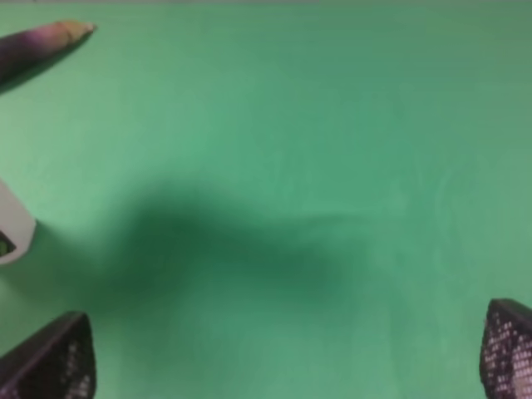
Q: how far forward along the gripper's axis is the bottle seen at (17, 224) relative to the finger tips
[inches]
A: 10.9 inches ahead.
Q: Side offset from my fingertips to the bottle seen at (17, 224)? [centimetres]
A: Looks like 20.5 centimetres to the left.
